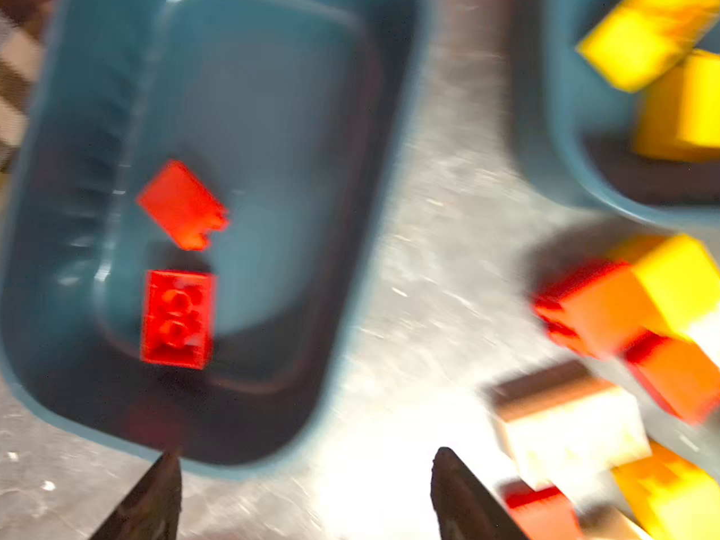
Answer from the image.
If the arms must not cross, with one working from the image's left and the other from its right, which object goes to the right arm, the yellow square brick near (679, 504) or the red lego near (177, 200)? the yellow square brick
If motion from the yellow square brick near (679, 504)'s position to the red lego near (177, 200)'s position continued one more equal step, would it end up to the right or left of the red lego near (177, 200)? left
